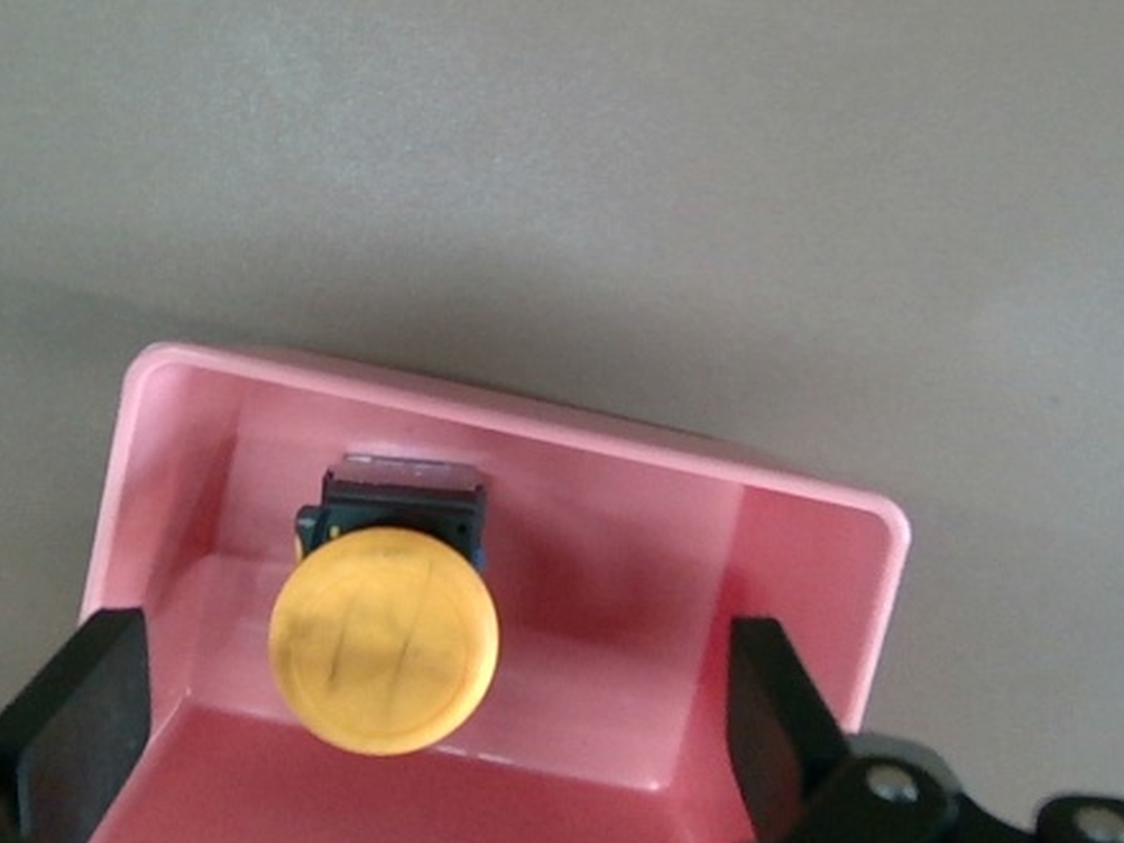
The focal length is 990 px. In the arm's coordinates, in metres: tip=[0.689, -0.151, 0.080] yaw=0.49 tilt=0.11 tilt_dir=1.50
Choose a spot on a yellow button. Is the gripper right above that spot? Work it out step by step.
Yellow button: at (381, 637)
Where the gripper would land: (447, 638)
Offset right in the image ≈ -0.011 m
Offset up in the image ≈ 0.001 m
Image right, in the arm's axes = (cos(yaw), sin(yaw)) = (cos(0.49), sin(0.49)) = (0.882, 0.471)
Image up, in the arm's axes = (-sin(yaw), cos(yaw)) = (-0.471, 0.882)
Move = offset right × image right + offset up × image up = -0.011 × (0.882, 0.471) + 0.001 × (-0.471, 0.882) = (-0.010, -0.004) m
Goal = tip + move = (0.689, -0.151) + (-0.010, -0.004) = (0.679, -0.155) m
Length of the move = √((-0.010)² + (-0.004)²) = 0.011 m
Lined up (within 0.02 m)? 0.011 < 0.02, so yes
